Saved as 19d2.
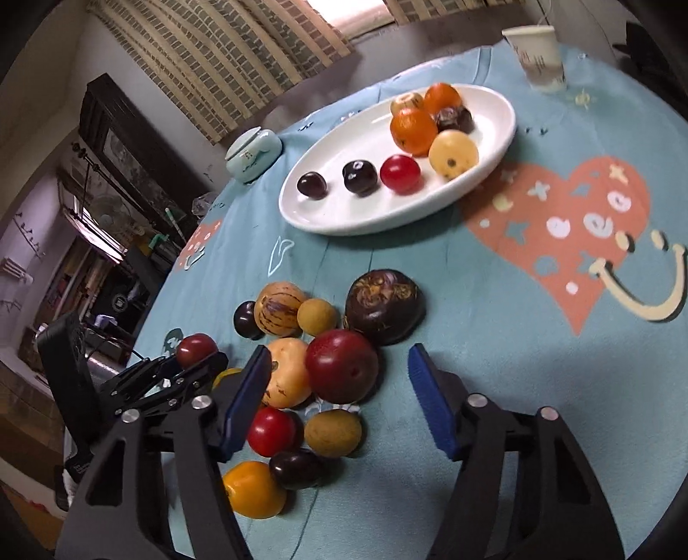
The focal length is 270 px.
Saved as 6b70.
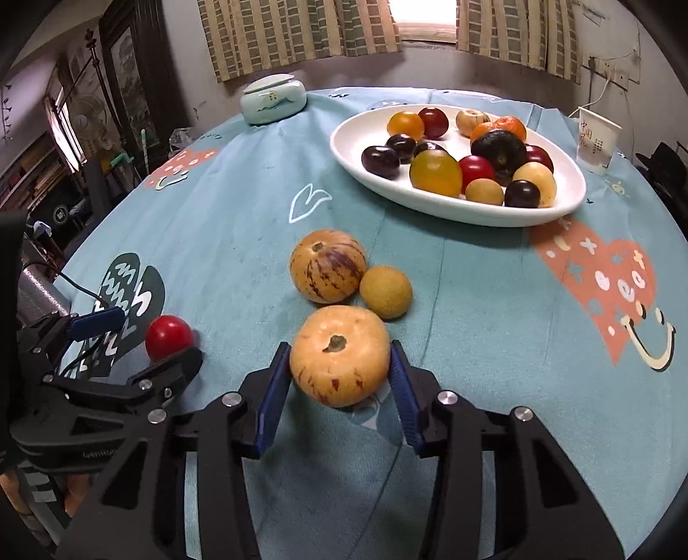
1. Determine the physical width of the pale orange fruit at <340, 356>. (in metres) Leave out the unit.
0.041
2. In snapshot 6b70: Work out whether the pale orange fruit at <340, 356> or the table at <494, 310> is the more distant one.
table
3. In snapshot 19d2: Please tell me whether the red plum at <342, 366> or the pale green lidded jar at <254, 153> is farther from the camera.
pale green lidded jar
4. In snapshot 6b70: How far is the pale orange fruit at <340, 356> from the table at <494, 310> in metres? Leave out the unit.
0.092
